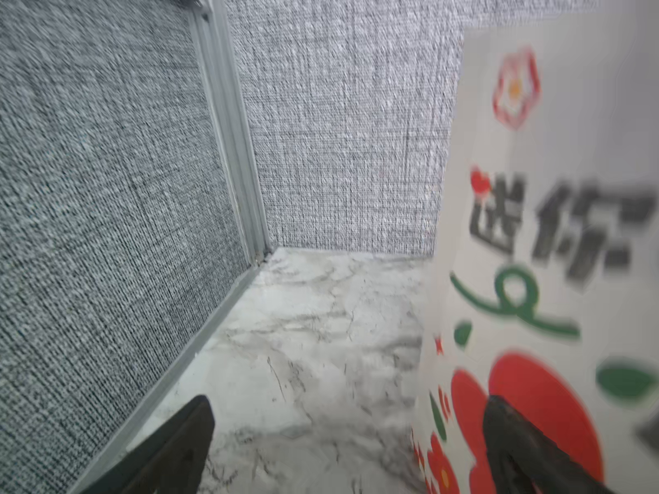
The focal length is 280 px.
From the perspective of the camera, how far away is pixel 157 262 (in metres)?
0.370

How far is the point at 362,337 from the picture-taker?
1.099 ft

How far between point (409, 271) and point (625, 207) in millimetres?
390

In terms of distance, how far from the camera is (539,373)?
85 mm

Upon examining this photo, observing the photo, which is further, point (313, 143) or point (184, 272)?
point (313, 143)

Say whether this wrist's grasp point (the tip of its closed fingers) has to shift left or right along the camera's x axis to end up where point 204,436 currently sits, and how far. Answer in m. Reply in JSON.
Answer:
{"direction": "left", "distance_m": 0.045}

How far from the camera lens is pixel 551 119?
0.238 feet

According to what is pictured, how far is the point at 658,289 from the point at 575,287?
0.018 meters

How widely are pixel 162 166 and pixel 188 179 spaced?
0.149ft

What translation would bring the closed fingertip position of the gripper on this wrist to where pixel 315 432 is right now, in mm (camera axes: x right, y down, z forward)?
(-16, 104, 154)

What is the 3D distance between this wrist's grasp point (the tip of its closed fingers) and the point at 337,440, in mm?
181

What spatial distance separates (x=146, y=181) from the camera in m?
0.352

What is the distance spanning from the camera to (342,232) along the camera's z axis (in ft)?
1.763

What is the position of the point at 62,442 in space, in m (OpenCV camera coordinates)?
(-0.252, 0.173, 0.272)

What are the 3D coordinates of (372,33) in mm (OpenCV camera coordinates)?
(61, -281, 392)

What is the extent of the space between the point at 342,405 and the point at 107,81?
15.38 inches

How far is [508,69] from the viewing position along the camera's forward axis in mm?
85

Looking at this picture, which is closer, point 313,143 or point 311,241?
point 313,143

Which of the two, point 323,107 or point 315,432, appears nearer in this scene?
point 315,432

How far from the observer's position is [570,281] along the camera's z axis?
7.3 centimetres

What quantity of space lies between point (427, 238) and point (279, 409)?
1.213 ft

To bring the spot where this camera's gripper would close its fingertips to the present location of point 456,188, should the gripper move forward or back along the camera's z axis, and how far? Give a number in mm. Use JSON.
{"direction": "forward", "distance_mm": 28}

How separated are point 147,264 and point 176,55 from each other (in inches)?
10.39

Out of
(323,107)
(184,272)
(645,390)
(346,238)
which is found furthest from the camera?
(346,238)

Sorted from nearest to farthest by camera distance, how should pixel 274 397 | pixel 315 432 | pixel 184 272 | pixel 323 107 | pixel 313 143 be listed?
pixel 315 432
pixel 274 397
pixel 184 272
pixel 323 107
pixel 313 143

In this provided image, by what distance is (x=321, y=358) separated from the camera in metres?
0.314

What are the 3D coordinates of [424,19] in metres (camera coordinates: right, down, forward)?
(0.129, -0.286, 0.372)
